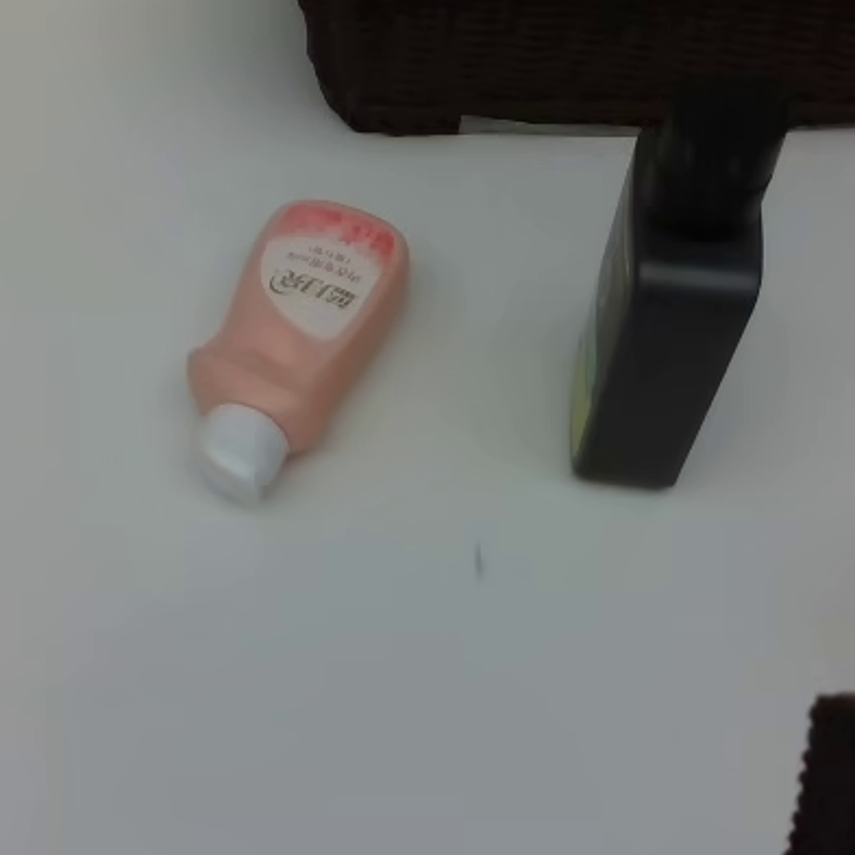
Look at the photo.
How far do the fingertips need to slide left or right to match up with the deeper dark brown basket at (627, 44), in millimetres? right 106
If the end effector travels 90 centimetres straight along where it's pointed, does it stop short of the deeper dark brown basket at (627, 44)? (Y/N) N
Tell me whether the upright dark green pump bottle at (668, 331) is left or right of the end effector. right
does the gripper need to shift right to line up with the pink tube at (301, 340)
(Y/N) N
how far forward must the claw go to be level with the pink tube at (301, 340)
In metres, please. 0.301
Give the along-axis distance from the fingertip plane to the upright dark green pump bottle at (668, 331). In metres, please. 0.238
